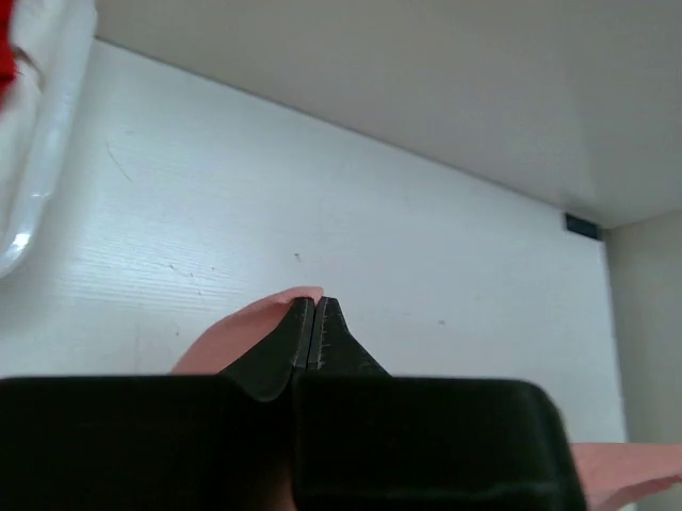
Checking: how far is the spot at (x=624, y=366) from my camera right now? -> 67.8 cm
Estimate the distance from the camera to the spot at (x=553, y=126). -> 48.6 cm
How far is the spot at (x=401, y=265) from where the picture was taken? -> 49.9 cm
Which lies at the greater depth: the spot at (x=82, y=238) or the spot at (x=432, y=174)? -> the spot at (x=432, y=174)
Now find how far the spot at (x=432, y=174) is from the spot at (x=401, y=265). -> 14.2 cm
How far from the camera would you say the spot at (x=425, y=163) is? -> 55.4 cm
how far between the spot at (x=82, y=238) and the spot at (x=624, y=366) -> 78.7 cm
